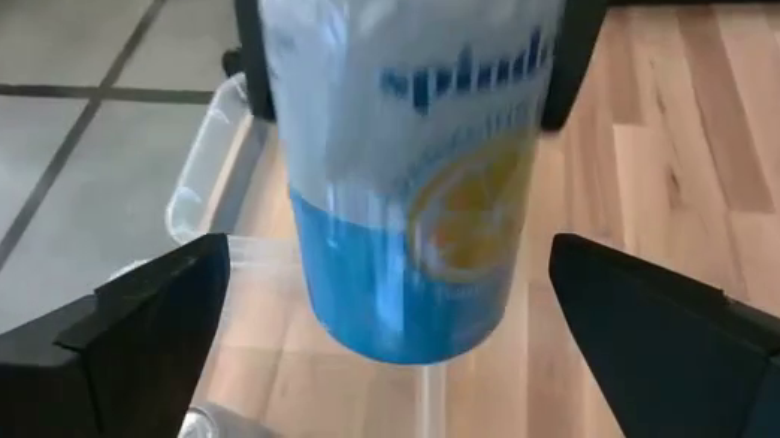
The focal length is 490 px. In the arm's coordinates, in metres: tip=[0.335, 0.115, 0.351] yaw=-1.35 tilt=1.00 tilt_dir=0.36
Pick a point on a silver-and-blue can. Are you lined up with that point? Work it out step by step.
Silver-and-blue can: pixel (410, 154)
Spot straight below the gripper: (400, 266)
Offset right in the picture ≈ 0.007 m
Offset up in the picture ≈ 0.012 m
Picture right, in the arm's axes = (cos(yaw), sin(yaw)) = (cos(-1.35), sin(-1.35)) = (0.219, -0.976)
Picture up, in the arm's axes = (-sin(yaw), cos(yaw)) = (0.976, 0.219)
Move = offset right * picture right + offset up * picture up = 0.007 * (0.219, -0.976) + 0.012 * (0.976, 0.219) = (0.013, -0.004) m
Goal = tip + move = (0.335, 0.115) + (0.013, -0.004) = (0.348, 0.111) m
Distance to move = sqrt(0.013^2 + (-0.004)^2) = 0.014 m
Lined up (within 0.02 m)? 0.014 < 0.02, so yes
